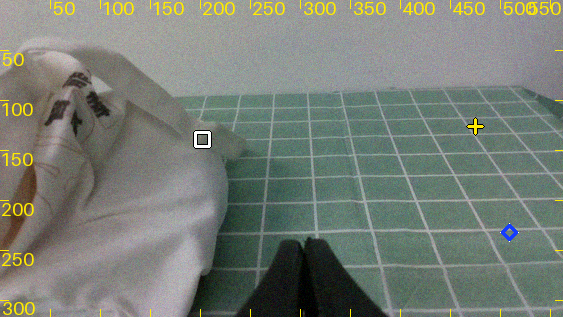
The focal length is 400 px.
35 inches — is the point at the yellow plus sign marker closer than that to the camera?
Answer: Yes
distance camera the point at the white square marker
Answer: It's roughly 12.8 inches from the lens.
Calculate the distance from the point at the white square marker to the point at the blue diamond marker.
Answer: I'd say 11.0 inches.
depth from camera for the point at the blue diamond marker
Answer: Roughly 13.9 inches.
